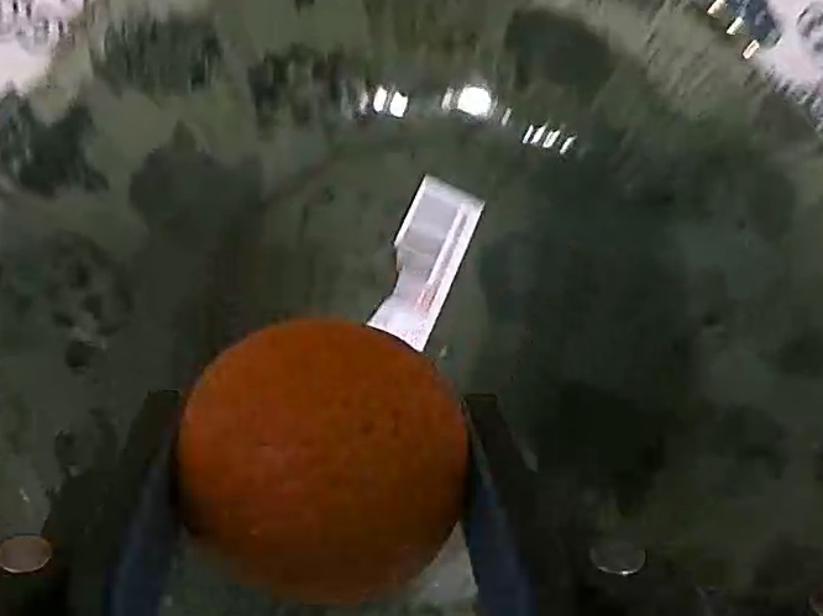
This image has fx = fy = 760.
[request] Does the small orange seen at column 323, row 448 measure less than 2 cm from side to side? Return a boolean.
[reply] false
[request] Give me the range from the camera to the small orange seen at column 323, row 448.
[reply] 94 mm
